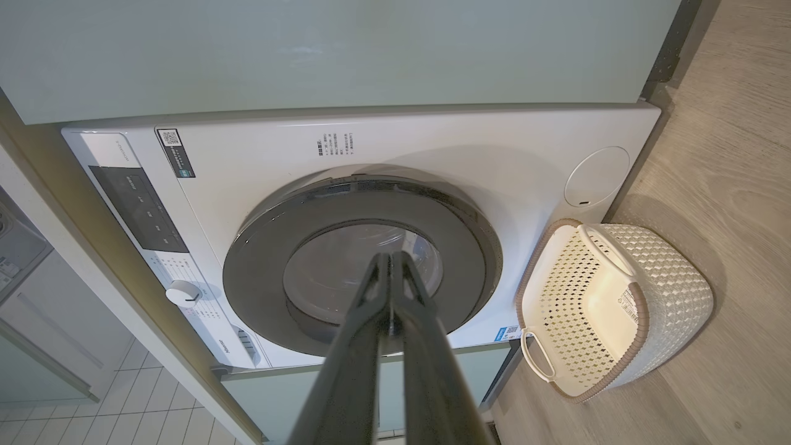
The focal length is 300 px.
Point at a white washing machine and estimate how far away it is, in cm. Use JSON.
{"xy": [259, 199], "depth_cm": 39.9}
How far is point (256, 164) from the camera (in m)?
0.366
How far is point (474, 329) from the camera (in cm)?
71.1
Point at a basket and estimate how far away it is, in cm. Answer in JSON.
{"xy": [616, 300], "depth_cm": 54.3}
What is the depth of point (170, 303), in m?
0.551
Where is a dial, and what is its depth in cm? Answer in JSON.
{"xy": [182, 292], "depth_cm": 48.2}
